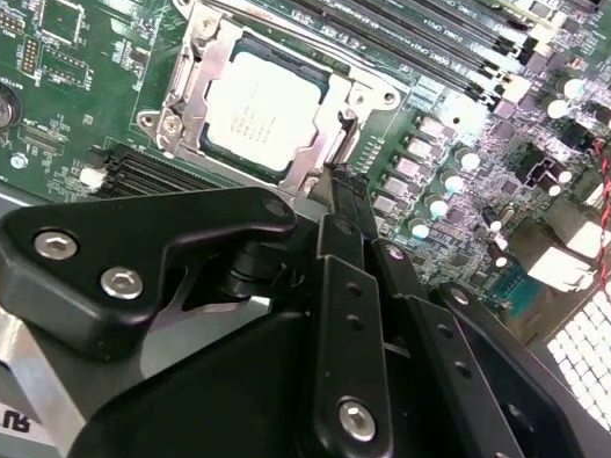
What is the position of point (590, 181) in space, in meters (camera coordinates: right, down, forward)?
(0.130, -0.022, 0.207)

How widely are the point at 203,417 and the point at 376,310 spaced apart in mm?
40

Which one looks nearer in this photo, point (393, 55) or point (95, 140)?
point (393, 55)

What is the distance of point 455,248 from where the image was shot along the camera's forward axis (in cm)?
23.6

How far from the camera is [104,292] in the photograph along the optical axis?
0.07m

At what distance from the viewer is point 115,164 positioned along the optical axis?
0.681 feet

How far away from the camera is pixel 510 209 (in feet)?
0.73

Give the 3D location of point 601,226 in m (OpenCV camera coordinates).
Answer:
(0.127, -0.001, 0.196)

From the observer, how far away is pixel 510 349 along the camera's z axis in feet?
0.34

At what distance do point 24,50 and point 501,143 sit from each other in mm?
214

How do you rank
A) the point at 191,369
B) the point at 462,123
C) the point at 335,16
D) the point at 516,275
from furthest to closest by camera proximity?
the point at 516,275 → the point at 462,123 → the point at 335,16 → the point at 191,369

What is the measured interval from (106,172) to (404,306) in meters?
0.16

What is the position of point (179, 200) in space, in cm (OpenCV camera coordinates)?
(-2.7, -0.6, 9.8)

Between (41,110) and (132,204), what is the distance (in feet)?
0.51

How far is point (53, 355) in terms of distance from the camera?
0.07 m

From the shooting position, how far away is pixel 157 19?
0.614 feet

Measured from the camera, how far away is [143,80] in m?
0.20

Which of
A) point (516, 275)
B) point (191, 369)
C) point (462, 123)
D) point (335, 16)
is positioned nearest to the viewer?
point (191, 369)

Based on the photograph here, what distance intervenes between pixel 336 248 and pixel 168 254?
4.2cm

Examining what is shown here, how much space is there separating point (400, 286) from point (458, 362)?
0.03 m

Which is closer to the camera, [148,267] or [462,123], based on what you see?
[148,267]

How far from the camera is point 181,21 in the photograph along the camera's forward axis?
187 millimetres

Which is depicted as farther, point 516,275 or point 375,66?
point 516,275
